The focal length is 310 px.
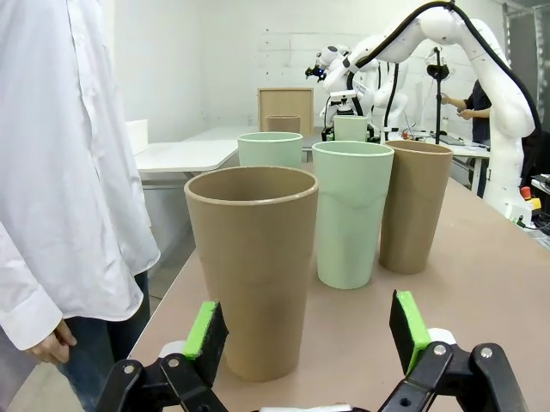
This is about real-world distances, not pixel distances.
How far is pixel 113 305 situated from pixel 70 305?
0.07 metres

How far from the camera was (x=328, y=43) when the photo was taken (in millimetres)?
3013

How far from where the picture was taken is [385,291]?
0.34 meters

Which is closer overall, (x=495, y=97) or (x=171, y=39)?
(x=495, y=97)

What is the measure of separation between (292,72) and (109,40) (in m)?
2.15

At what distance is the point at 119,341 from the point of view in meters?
0.57

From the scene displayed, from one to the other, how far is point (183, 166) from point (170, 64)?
5.417 feet

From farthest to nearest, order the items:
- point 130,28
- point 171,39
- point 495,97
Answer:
point 171,39 > point 130,28 > point 495,97

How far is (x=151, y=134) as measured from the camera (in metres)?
2.02

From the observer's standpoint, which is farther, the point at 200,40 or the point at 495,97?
the point at 200,40

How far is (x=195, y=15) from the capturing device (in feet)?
8.62

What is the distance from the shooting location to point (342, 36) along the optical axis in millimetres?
2980

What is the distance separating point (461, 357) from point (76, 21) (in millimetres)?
592

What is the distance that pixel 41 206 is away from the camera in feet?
1.15

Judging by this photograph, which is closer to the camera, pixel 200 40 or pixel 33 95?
pixel 33 95

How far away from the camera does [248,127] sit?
117.21 inches

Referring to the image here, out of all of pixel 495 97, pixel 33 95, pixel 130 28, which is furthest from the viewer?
pixel 130 28

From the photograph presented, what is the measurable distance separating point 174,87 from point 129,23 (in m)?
0.81

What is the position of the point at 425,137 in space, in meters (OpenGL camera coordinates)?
(1.188, 0.582, -2.227)

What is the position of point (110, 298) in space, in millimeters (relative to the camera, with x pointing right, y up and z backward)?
(-246, -130, -407)

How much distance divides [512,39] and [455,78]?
110.3 cm

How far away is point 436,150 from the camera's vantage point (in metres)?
0.35

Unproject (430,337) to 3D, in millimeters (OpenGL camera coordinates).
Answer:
(54, -44, -93)
